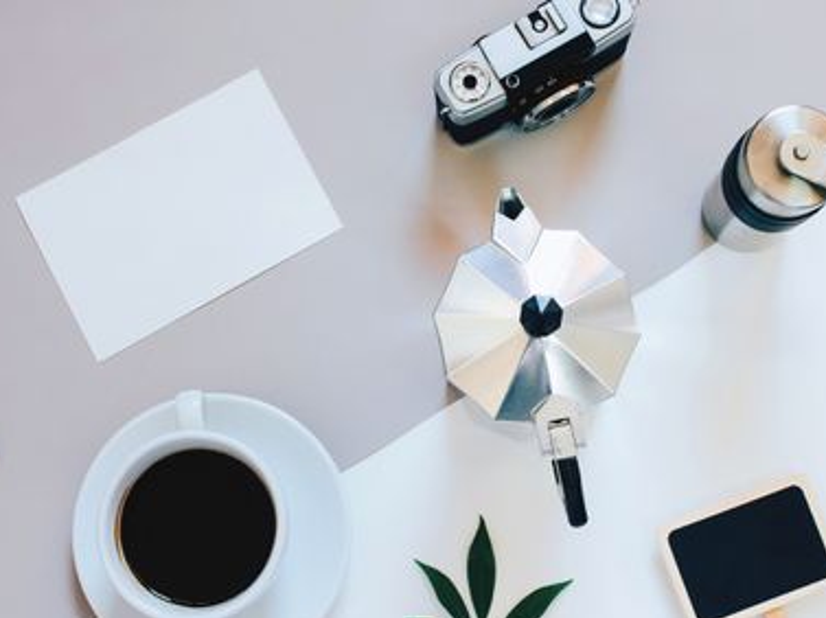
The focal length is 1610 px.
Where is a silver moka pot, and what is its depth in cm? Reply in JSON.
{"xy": [537, 334], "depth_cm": 80.0}
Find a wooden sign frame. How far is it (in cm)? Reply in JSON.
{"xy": [763, 608], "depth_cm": 86.3}
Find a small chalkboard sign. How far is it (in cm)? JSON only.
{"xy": [750, 559], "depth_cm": 86.8}
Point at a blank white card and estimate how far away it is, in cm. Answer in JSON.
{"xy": [178, 215], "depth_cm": 86.4}
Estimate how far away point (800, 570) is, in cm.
86.8
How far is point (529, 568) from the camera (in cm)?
86.9
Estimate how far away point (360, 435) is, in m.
0.86
